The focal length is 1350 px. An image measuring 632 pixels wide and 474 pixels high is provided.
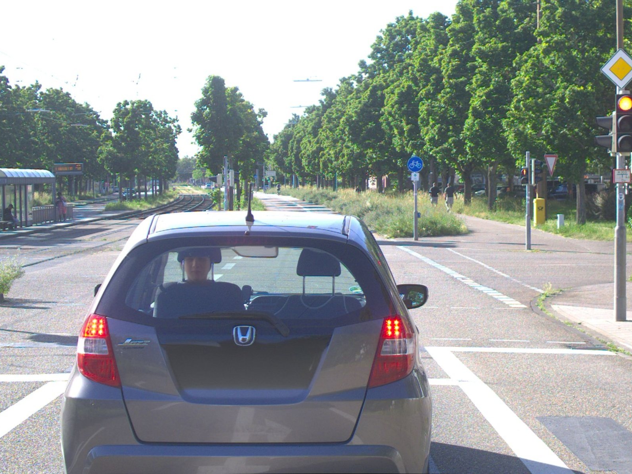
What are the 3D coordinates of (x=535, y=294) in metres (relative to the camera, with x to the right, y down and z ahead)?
(4.02, 1.06, 24.79)

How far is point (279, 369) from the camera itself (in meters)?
5.82

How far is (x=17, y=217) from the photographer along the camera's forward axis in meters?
66.0

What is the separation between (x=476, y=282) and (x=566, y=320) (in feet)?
29.4

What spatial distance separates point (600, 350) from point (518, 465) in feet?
25.5

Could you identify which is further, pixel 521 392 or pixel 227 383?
pixel 521 392

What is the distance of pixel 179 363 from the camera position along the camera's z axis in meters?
5.78

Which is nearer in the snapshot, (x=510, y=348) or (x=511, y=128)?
(x=510, y=348)

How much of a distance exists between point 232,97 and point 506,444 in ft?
157

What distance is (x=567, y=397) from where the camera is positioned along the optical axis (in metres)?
11.5

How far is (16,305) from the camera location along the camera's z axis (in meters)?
21.5

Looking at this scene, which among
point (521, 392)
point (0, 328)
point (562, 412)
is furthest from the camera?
point (0, 328)

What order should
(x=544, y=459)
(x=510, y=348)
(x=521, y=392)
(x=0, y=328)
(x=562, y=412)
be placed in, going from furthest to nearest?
(x=0, y=328)
(x=510, y=348)
(x=521, y=392)
(x=562, y=412)
(x=544, y=459)

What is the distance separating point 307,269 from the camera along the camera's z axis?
720 centimetres

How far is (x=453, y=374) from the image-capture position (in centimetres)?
1294

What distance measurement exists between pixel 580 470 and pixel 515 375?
4.64 metres

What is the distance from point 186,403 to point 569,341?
37.8 feet

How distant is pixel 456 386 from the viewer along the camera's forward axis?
12004 millimetres

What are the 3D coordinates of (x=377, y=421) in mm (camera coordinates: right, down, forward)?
(258, 774, 5727)

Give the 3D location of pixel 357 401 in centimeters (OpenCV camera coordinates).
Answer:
(18, 69, 575)

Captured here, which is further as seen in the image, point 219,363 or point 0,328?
point 0,328

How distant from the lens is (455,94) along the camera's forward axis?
75430 mm

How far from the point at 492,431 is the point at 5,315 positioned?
11.5 m
